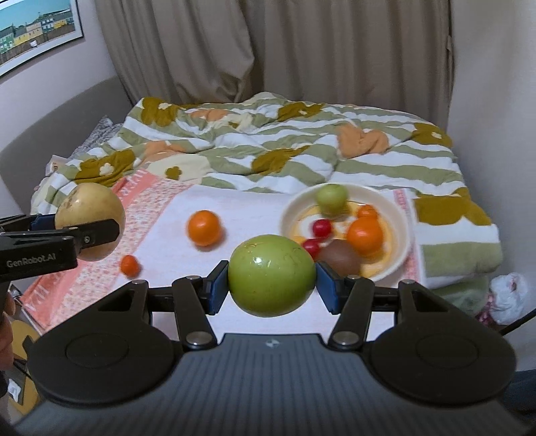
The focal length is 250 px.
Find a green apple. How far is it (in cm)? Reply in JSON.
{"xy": [272, 274], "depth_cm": 11.7}
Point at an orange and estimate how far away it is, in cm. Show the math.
Position in the image: (203, 227)
Endpoints: (199, 211), (208, 245)
Span in the image = sqrt((208 - 199)^2 + (245 - 211)^2) = 35 px
Real span: about 5.6 cm
Depth = focal length * real span / span in the image = 250 * 5.6 / 35 = 40.0 cm
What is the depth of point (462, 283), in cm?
46.2
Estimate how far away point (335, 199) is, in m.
0.378
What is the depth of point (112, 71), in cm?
136.6
